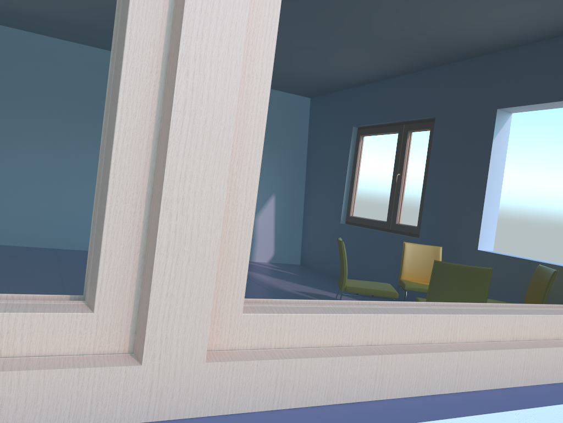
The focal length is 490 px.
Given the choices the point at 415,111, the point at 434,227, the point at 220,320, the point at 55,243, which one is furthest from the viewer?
the point at 55,243

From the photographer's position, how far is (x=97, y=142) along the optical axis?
5.99 metres

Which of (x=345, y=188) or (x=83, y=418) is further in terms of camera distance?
(x=345, y=188)

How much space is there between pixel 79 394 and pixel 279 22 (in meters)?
4.30

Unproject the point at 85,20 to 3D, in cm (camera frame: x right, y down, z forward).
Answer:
(-201, -196, 501)

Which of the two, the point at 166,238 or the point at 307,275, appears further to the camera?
the point at 307,275

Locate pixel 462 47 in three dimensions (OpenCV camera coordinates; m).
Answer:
(1.63, -1.48, 4.40)

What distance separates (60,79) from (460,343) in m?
6.13

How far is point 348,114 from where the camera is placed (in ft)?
21.2

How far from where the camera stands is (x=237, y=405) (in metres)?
0.57

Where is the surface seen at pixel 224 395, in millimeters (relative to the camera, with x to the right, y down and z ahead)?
(-65, 211, 558)

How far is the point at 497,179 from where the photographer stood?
4.42m

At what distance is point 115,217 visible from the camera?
512 mm

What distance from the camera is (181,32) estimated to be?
0.50 metres

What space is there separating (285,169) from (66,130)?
2.97 m

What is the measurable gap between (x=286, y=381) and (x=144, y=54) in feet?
1.34

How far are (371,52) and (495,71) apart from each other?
1.17 m

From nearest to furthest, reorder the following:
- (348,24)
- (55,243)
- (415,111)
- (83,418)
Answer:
(83,418) → (348,24) → (415,111) → (55,243)

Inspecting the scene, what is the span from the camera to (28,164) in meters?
5.70

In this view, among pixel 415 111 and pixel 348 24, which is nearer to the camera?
pixel 348 24

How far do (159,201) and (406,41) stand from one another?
438 cm

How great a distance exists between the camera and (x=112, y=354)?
520 millimetres

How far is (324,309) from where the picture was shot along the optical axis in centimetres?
65
